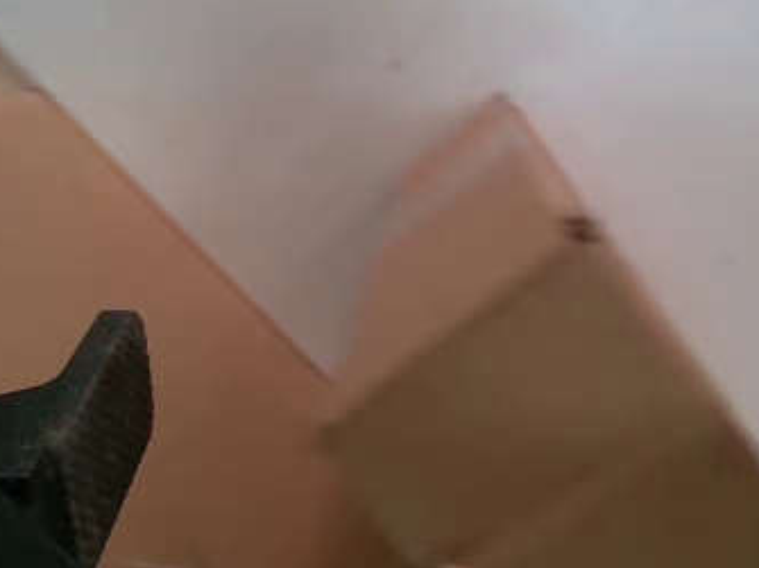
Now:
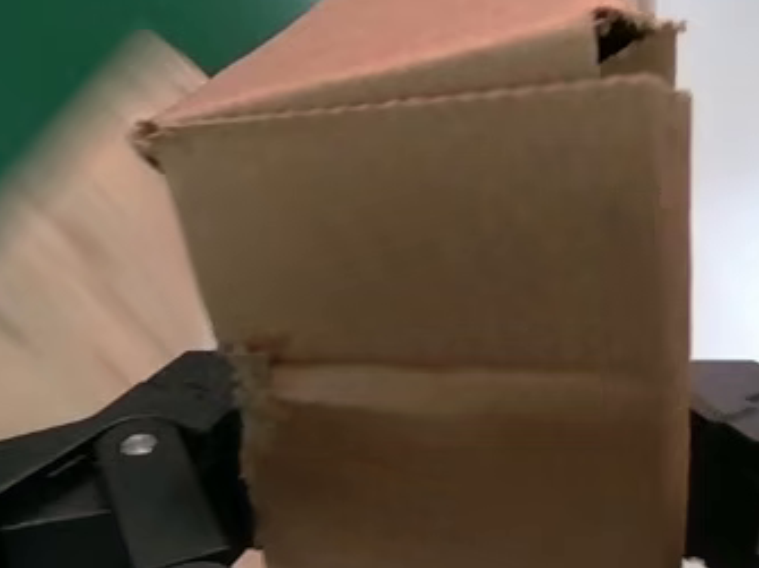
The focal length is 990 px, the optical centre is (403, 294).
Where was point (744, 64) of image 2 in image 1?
out of view
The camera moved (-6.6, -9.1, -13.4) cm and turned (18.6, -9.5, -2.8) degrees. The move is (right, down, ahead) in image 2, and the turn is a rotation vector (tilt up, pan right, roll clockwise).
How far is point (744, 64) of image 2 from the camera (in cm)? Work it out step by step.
Match in image 1: out of view, so can't triangulate
Depth ≈ 47.1 cm
